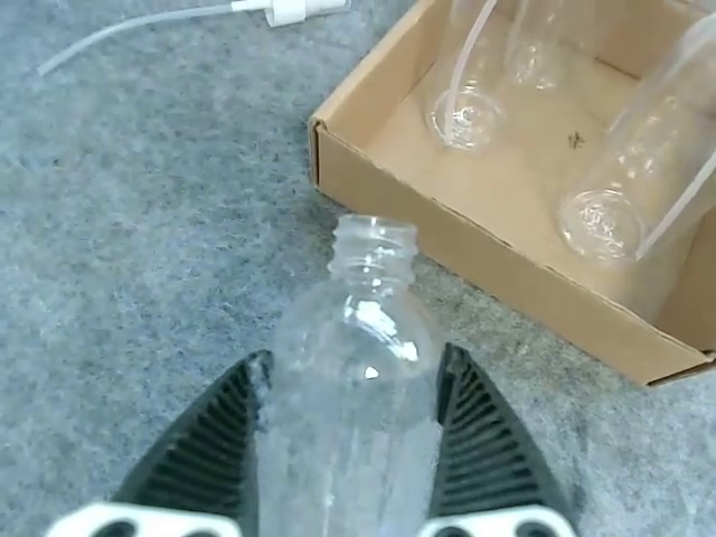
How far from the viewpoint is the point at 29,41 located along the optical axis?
230 millimetres

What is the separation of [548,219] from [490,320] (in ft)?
0.174

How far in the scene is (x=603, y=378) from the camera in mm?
185

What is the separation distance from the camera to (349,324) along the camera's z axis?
0.130 metres

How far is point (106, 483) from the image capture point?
15.8 centimetres

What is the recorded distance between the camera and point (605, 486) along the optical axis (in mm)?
169

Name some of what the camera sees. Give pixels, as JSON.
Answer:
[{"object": "clear bottle", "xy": [352, 337]}]

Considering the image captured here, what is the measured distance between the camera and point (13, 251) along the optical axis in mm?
188

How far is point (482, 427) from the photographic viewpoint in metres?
0.098

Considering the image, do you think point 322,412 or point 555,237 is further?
point 555,237

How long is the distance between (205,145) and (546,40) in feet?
0.561

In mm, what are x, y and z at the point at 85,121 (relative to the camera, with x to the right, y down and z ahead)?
(-121, -63, 215)

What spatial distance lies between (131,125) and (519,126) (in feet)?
0.558

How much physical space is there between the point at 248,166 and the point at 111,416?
0.108 m

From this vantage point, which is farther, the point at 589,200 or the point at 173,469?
the point at 589,200

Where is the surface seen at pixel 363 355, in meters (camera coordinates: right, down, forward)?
(-0.002, 0.022, 0.129)

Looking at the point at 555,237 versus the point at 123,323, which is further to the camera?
the point at 555,237

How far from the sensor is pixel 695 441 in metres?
0.178
